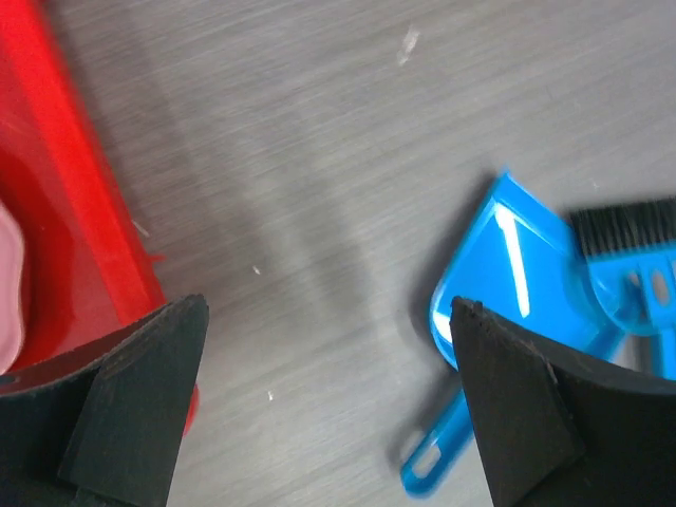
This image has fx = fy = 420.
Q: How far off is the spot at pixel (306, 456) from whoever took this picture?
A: 24.3 centimeters
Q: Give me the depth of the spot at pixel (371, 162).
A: 24.6 centimeters
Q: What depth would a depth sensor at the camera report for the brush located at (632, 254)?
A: 25.5 centimeters
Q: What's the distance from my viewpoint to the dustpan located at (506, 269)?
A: 25.6 centimeters
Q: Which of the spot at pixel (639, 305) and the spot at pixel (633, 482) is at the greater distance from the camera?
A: the spot at pixel (639, 305)
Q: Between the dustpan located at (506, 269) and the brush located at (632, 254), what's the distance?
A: 7.9 centimeters
